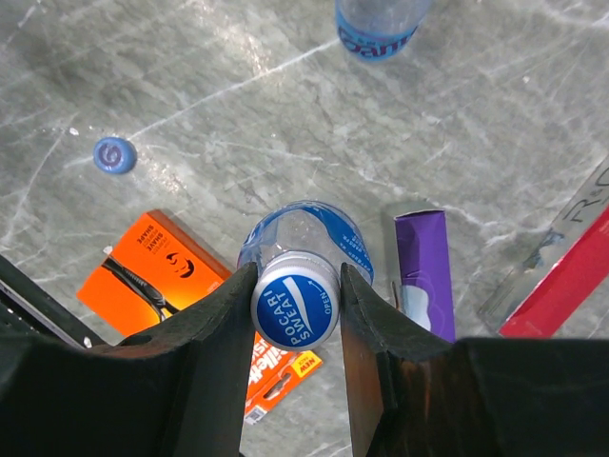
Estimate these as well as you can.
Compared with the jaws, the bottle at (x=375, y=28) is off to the right.
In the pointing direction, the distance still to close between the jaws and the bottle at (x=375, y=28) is 6.6 inches.
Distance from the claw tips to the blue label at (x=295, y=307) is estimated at 1.0 inches.
